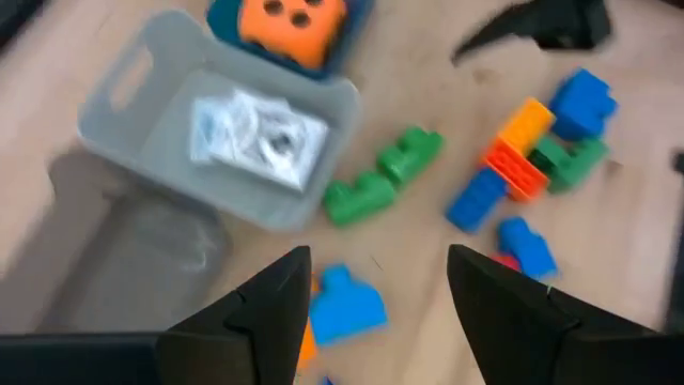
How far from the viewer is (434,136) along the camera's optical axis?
33.6cm

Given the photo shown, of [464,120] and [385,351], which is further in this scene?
[464,120]

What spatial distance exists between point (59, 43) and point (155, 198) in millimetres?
202

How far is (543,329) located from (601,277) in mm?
373

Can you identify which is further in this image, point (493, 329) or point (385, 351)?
point (385, 351)

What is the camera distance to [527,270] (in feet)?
1.027

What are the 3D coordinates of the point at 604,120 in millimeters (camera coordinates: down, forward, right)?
(-81, 365, 276)

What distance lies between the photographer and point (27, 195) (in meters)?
0.320

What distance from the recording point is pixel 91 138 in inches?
10.80

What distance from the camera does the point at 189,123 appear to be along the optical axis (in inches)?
13.65

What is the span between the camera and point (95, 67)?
1.160 feet

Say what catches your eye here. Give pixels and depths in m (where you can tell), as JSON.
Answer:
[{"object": "blue brick", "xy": [347, 305], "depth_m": 0.295}, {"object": "clear bin", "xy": [140, 96]}]

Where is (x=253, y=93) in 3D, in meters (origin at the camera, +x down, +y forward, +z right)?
(-0.106, 0.355, -0.093)

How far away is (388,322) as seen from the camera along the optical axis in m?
0.325

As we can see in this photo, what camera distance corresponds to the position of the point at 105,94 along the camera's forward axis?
0.281 m

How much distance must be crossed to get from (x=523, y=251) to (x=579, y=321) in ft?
0.949

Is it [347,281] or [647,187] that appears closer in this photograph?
[347,281]
